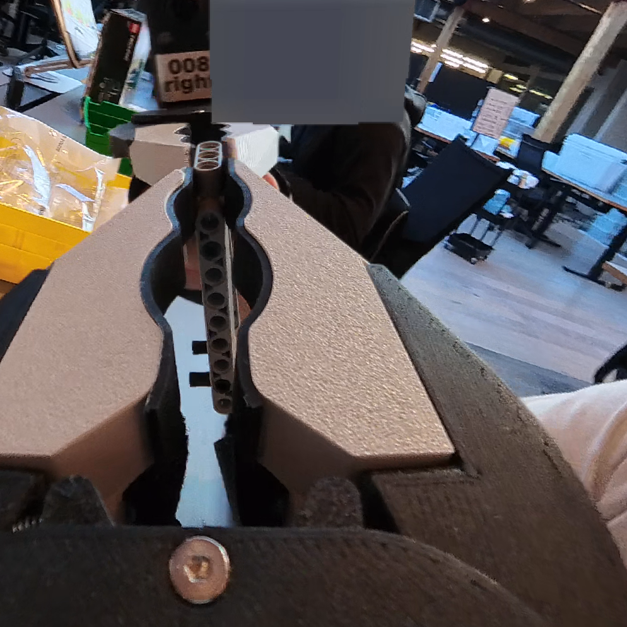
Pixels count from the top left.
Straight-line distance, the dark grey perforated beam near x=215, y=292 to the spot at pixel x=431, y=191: 140 centimetres.
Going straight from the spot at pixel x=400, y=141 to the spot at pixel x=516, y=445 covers 117 centimetres.
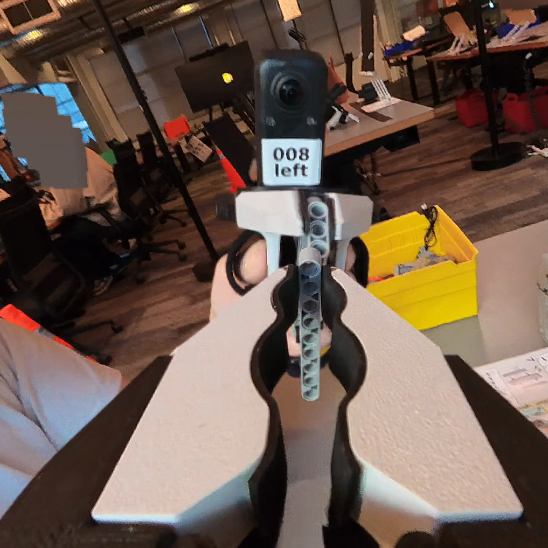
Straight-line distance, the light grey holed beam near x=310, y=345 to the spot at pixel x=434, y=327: 51 centimetres.
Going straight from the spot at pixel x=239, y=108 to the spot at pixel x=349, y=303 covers 407 centimetres.
